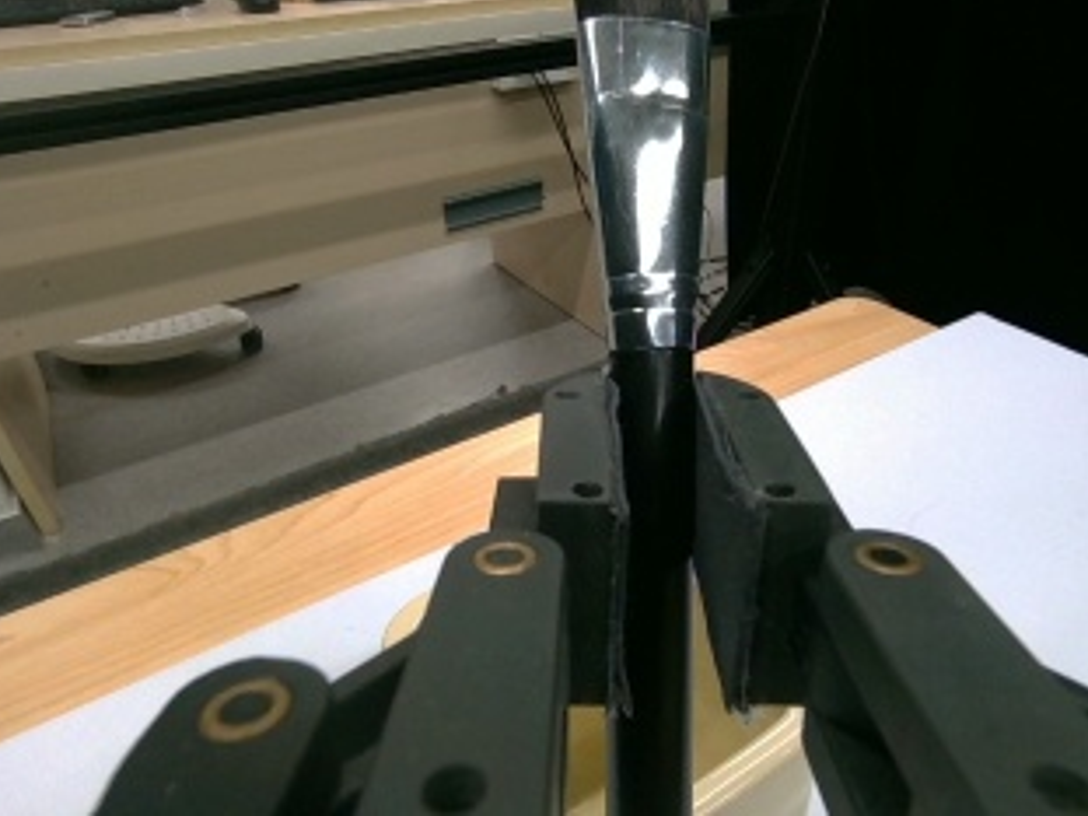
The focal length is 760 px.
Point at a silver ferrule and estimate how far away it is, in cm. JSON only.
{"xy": [641, 54], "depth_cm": 9.3}
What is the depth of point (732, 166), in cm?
145.9
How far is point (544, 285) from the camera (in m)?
2.001
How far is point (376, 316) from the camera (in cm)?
195.2
